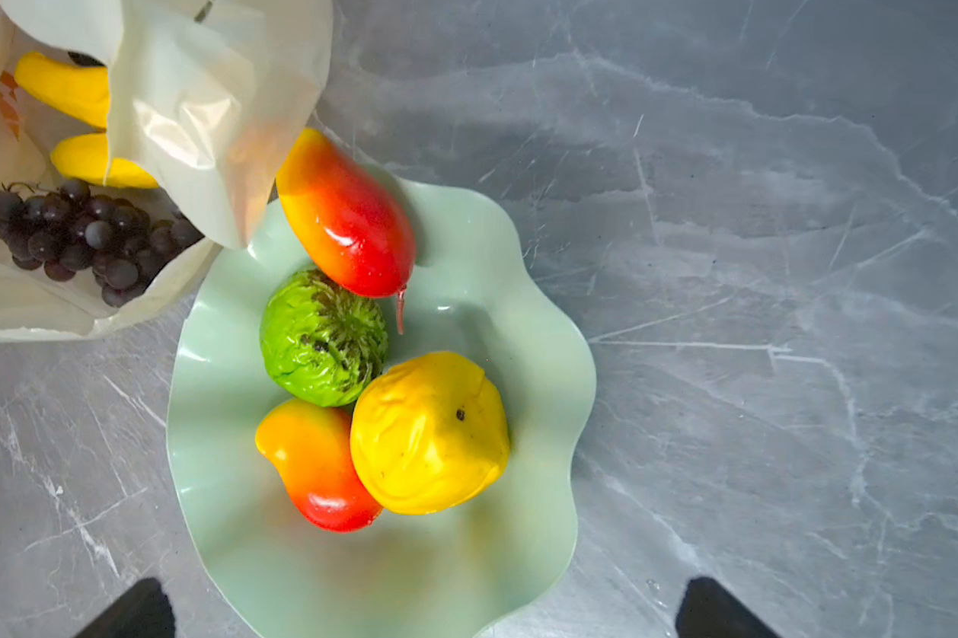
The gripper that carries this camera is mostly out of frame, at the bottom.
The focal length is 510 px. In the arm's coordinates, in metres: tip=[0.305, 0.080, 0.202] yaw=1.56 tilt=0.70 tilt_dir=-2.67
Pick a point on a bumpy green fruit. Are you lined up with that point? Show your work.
Bumpy green fruit: at (324, 331)
Going straight down, the gripper lands at: (543, 481)
Gap right in the image ≈ -0.102 m
Gap up in the image ≈ 0.065 m
Image right, in the arm's axes = (cos(yaw), sin(yaw)) = (cos(1.56), sin(1.56)) = (0.011, 1.000)
Image up, in the arm's axes = (-sin(yaw), cos(yaw)) = (-1.000, 0.011)
Move = gap right · image right + gap up · image up = -0.102 · (0.011, 1.000) + 0.065 · (-1.000, 0.011) = (-0.066, -0.101) m
Target = tip + move = (0.305, 0.080) + (-0.066, -0.101) = (0.239, -0.021) m
Distance to move = √((-0.066)² + (-0.101)²) = 0.121 m
Lined up (within 0.02 m)? 0.121 ≥ 0.02, so no
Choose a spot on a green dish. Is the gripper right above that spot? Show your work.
Green dish: at (375, 601)
Going straight down, the gripper lands at: (543, 481)
Gap right in the image ≈ -0.086 m
Gap up in the image ≈ -0.060 m
Image right, in the arm's axes = (cos(yaw), sin(yaw)) = (cos(1.56), sin(1.56)) = (0.011, 1.000)
Image up, in the arm's axes = (-sin(yaw), cos(yaw)) = (-1.000, 0.011)
Move = gap right · image right + gap up · image up = -0.086 · (0.011, 1.000) + (-0.060) · (-1.000, 0.011) = (0.059, -0.087) m
Target = tip + move = (0.305, 0.080) + (0.059, -0.087) = (0.364, -0.007) m
Distance to move = √(0.059² + (-0.087)²) = 0.105 m
Lined up (within 0.02 m)? 0.105 ≥ 0.02, so no
